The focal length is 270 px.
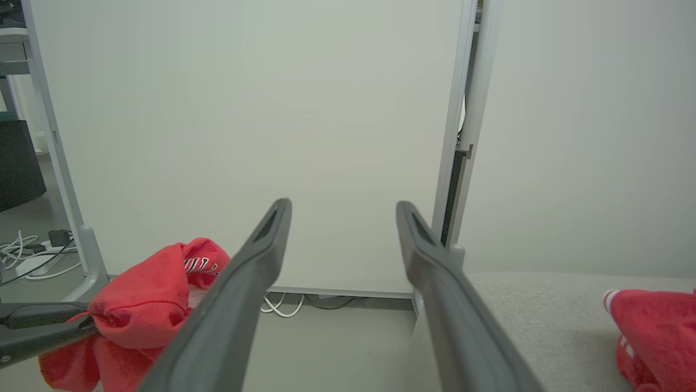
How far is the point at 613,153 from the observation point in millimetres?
585

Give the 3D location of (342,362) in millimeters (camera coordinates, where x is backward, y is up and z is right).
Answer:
(-634, -405, -7)

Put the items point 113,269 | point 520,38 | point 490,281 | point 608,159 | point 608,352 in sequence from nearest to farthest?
point 608,352 → point 490,281 → point 520,38 → point 608,159 → point 113,269

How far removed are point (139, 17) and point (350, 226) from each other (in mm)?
667

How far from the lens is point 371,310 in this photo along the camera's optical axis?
79.4 cm

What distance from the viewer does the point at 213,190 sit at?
672 mm

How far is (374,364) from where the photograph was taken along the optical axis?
2.077 ft

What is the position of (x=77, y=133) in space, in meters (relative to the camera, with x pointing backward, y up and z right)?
(-0.639, 0.156, -0.675)

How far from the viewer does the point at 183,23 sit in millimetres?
547

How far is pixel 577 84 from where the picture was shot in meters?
0.542

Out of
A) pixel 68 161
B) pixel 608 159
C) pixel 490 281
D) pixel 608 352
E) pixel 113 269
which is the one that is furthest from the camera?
pixel 113 269

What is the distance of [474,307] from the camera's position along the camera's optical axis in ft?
0.204

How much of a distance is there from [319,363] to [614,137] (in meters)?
0.864

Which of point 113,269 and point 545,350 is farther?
point 113,269

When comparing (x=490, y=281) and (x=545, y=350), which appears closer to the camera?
(x=545, y=350)

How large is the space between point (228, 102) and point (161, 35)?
0.194 metres

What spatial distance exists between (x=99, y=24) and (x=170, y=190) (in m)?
0.397

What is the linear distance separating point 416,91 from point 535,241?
495mm

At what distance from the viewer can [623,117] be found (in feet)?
1.823

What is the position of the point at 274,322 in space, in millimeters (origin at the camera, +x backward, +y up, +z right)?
(-742, -357, -200)

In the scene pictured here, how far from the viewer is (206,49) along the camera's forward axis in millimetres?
562

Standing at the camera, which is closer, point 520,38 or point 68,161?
point 520,38

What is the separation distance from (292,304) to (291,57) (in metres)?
0.674
